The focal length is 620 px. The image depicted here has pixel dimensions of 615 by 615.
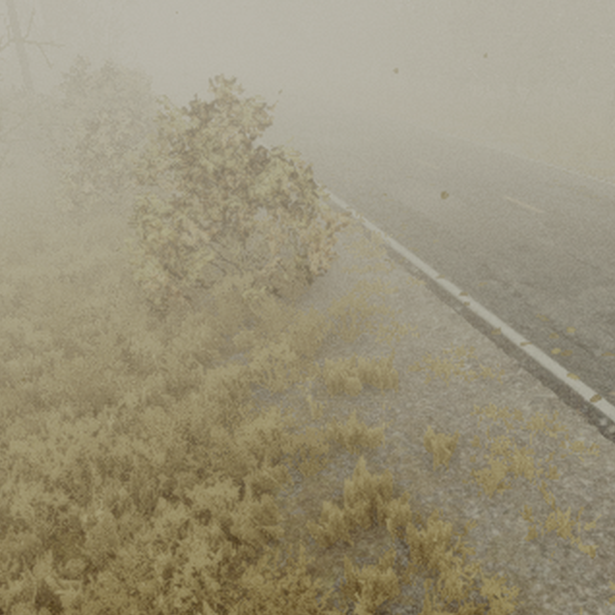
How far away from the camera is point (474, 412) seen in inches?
270

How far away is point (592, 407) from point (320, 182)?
11467 millimetres

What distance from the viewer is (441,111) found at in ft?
101

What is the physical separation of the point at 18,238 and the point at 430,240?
7.92m

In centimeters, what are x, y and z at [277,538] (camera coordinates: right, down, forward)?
(-23, 199, 561)

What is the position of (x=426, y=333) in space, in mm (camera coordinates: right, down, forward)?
(1725, 351, 8707)

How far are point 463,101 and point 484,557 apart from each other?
31.8 m

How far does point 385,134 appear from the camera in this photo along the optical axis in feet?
76.7

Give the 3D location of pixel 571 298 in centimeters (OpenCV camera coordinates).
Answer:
(398, -14, 891)

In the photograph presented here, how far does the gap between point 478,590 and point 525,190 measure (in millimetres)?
11860

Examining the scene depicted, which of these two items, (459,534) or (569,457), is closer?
(459,534)

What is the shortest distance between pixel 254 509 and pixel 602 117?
26.1m

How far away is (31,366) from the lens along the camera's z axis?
8.43 m

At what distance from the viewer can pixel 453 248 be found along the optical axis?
11.3m

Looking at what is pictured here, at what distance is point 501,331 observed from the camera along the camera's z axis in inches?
326

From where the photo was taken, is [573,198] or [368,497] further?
[573,198]

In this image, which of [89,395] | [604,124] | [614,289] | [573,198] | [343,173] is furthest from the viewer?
[604,124]

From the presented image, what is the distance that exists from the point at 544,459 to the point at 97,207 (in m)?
12.1

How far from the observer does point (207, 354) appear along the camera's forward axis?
28.7ft

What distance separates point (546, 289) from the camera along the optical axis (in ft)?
30.5

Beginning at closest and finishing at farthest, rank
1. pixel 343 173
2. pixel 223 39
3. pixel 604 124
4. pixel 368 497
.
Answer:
1. pixel 368 497
2. pixel 343 173
3. pixel 604 124
4. pixel 223 39

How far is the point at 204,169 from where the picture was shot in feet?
31.4

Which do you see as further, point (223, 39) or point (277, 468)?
point (223, 39)
